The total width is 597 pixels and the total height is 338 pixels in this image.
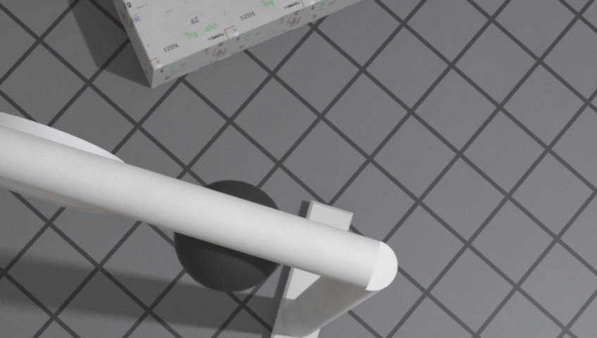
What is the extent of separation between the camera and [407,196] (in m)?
1.19

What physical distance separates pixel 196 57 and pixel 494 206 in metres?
0.23

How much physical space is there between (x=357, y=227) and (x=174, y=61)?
17.3 cm

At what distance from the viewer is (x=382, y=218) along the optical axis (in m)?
1.19

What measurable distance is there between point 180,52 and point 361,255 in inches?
13.59

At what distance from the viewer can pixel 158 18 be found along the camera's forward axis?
3.728ft

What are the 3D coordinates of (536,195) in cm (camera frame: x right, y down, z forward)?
(16.6, 1.8, 120.4)

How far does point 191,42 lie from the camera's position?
113.6 cm

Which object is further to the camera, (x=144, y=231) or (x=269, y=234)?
(x=144, y=231)

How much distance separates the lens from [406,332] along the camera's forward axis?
1.18m

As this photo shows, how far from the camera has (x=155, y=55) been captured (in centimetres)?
113.2

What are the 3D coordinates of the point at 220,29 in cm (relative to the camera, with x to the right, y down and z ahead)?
(-5.2, -9.2, 113.9)

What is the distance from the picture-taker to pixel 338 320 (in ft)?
3.85

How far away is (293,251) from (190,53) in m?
0.34

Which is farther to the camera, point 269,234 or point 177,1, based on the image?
point 177,1

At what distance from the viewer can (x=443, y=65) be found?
1.21m

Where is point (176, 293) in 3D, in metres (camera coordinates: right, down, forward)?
(-0.082, 0.084, 1.166)

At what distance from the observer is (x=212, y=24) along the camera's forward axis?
3.738 ft

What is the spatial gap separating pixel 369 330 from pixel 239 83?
19.2cm

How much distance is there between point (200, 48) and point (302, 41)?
3.79 inches
